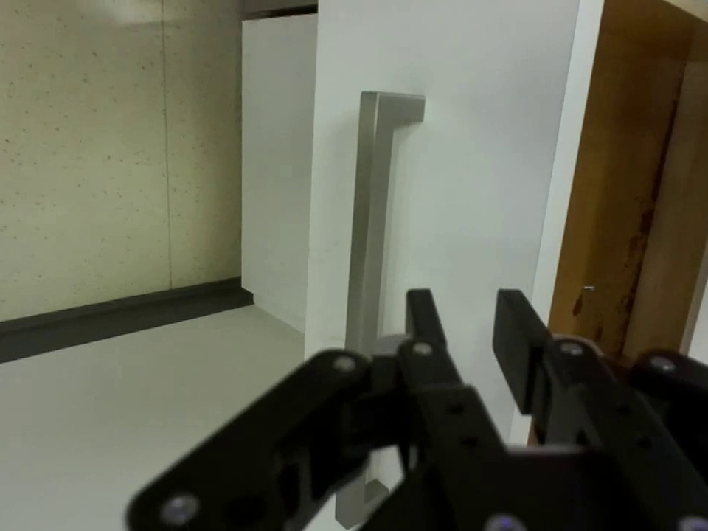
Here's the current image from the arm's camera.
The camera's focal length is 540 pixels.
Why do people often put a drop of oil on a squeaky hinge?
Oil reduces the friction between the moving parts, which stops the squeak.

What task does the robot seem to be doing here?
opening or closing a cabinet door

Quick one: depth of the grey bar handle at pixel (369, 214)? Roughly is fine.
Around 26 cm

In this picture, how far from the camera is pixel (557, 372)? Roughly is fine.
Around 12 cm

Need depth of pixel (108, 30) from the camera. Roughly is fine.
Around 84 cm

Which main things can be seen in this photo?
black gripper, white cabinet door, metal handle, speckled wall

how far away is the grey bar handle at pixel (369, 214) from pixel (108, 30)
Roughly is fine.
Around 77 cm

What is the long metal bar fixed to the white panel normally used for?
pulling it open or shut

